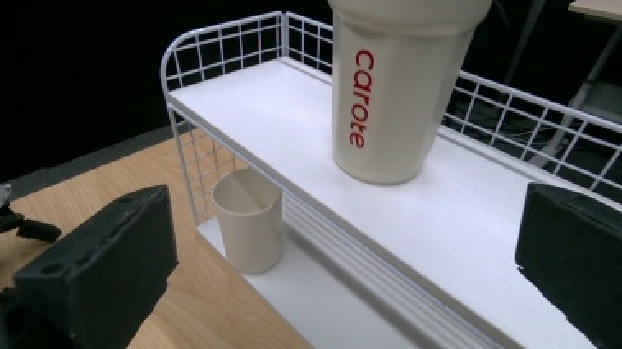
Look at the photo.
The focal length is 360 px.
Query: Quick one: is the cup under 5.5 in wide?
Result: Yes.
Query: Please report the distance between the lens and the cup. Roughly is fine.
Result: 13 in.
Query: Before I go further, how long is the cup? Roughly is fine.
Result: 5 in.
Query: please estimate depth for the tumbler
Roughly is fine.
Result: 8 in.
